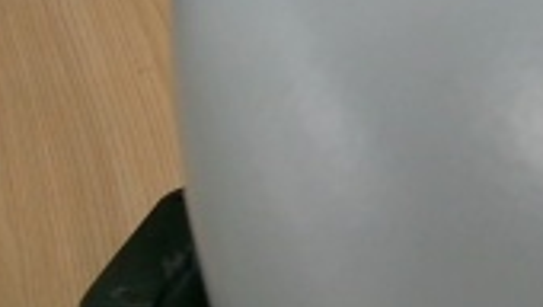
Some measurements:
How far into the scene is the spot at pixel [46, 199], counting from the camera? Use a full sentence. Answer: The camera sees the spot at pixel [46, 199] at a depth of 30.0 centimetres.
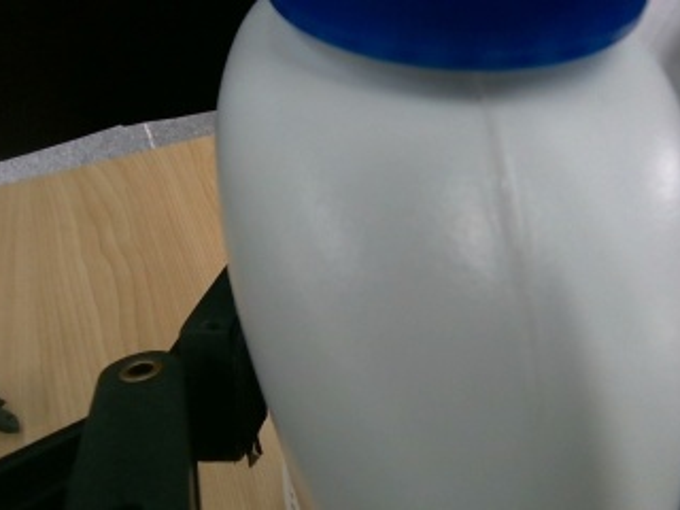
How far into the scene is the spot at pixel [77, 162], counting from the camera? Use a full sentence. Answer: The camera sees the spot at pixel [77, 162] at a depth of 141.8 centimetres.
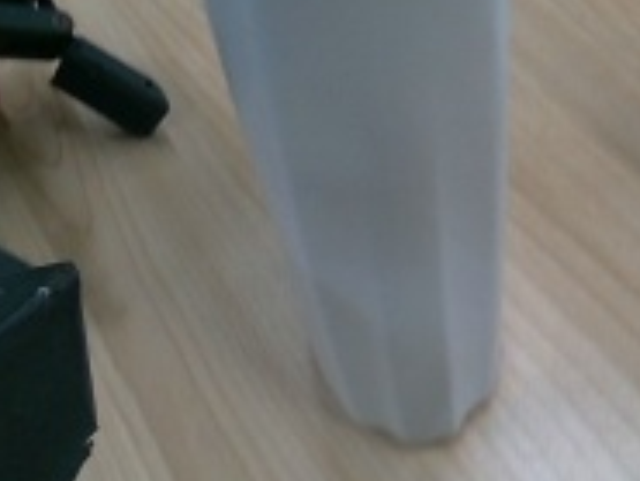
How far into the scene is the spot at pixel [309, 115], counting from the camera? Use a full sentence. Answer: The camera sees the spot at pixel [309, 115] at a depth of 12.1 centimetres.
